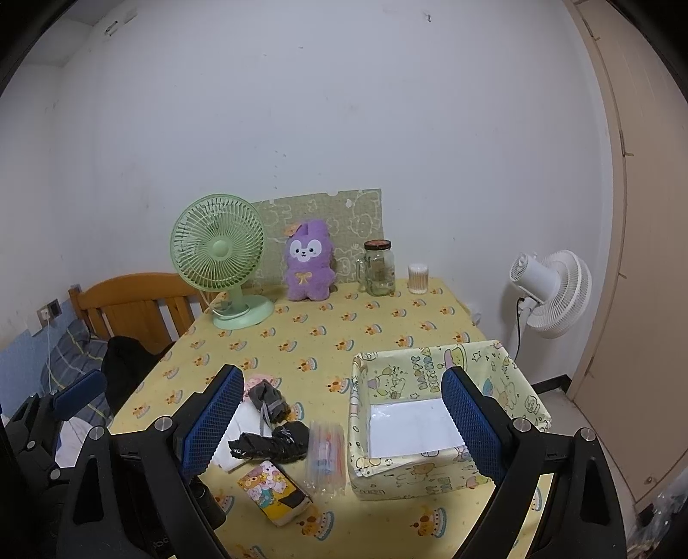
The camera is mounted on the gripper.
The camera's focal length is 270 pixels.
Question: To drag the purple plush bunny away from the white fan at pixel (x=555, y=284), should I pull it leftward in the picture?
Answer: yes

Question: The green desk fan at pixel (x=218, y=237) is not as close as the white fan at pixel (x=555, y=284) to which side edge of the photo, right or left?
Answer: right

